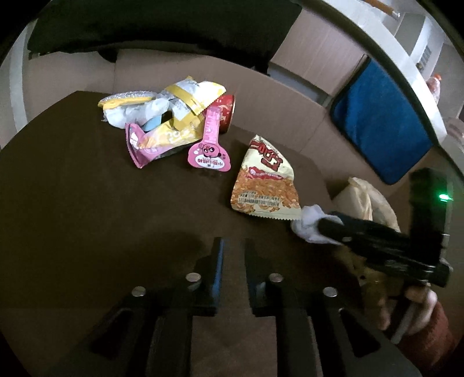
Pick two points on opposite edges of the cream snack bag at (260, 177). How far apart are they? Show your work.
Real span ≈ 7.1 cm
Opposite edges: (239, 170), (296, 190)
Apparent span = √((296 - 239)² + (190 - 170)²) = 60 px
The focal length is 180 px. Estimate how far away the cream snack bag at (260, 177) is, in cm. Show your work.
Depth = focal length × real span / apparent span = 180 × 7.1 / 60 = 21.3 cm
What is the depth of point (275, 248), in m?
0.178
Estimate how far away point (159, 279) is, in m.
0.117
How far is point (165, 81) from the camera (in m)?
0.266
